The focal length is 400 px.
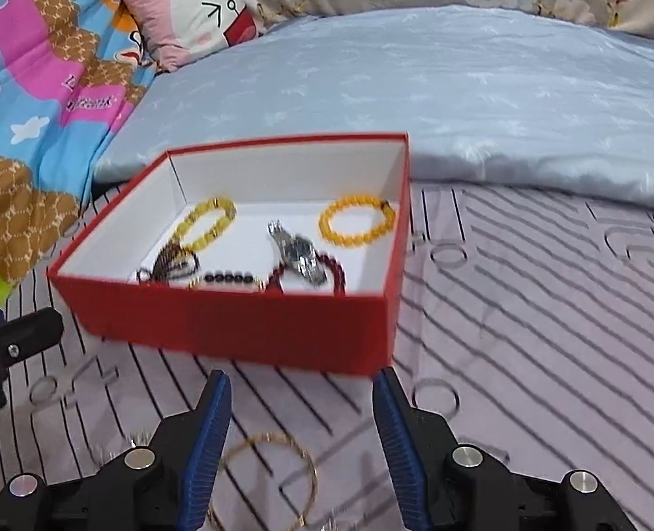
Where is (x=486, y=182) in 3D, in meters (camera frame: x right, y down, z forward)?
(0.147, -0.076, 0.346)

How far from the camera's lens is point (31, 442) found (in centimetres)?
19.9

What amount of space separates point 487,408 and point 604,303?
12.1 cm

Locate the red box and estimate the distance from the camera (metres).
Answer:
(233, 323), 0.209 metres

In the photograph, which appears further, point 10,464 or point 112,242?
point 112,242

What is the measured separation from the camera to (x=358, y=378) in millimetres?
219

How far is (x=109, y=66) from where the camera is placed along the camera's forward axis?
63.7cm

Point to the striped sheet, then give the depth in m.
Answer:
[559, 365], 0.202 m

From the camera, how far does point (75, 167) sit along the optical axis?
1.459 feet

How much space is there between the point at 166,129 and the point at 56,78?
0.281 metres

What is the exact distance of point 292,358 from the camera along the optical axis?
0.723 feet

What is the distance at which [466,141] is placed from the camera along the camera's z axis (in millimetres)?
344

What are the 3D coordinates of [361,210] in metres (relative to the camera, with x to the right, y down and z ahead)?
(0.030, -0.047, 0.343)

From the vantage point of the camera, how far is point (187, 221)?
0.362m

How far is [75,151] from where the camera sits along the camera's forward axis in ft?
1.506

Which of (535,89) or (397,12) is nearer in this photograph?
(535,89)

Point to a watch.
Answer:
(298, 251)

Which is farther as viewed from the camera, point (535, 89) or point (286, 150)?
point (535, 89)

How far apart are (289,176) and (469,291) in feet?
0.612

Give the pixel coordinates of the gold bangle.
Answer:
(265,492)

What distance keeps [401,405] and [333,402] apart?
0.393 ft
